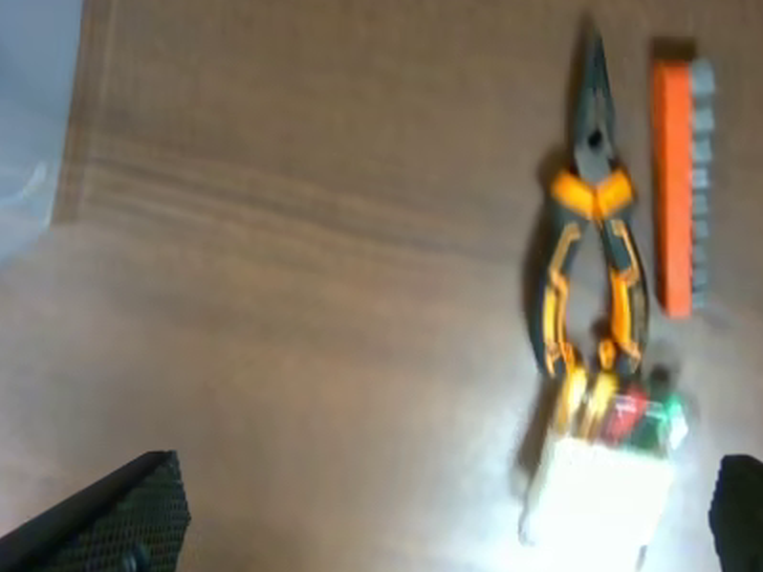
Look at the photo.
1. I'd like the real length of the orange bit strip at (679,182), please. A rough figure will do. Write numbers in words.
thirteen centimetres
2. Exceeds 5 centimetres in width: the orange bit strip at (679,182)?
no
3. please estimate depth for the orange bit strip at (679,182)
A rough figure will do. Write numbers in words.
twenty-eight centimetres
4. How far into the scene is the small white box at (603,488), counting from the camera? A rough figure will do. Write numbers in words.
thirty-three centimetres
